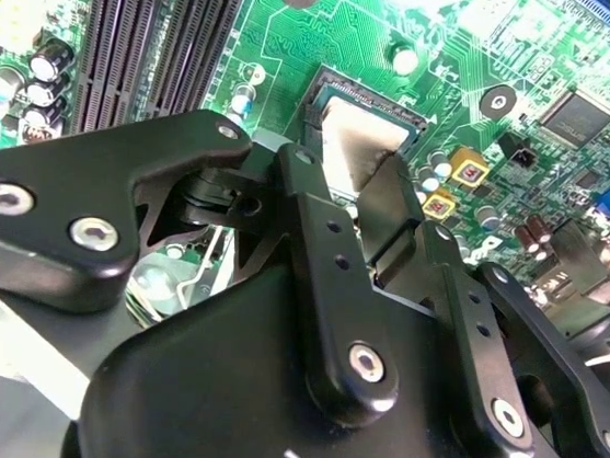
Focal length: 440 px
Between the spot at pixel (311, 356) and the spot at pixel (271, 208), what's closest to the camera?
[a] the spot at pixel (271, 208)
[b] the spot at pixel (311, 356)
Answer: b
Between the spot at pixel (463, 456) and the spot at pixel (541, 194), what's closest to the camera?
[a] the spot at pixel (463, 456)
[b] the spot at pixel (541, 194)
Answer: a
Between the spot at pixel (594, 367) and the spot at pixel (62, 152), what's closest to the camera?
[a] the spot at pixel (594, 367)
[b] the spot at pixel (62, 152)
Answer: b
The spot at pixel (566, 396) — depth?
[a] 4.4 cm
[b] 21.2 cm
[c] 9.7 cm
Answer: c
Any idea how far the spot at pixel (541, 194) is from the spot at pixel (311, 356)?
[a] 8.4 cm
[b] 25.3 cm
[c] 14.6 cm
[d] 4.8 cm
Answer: c
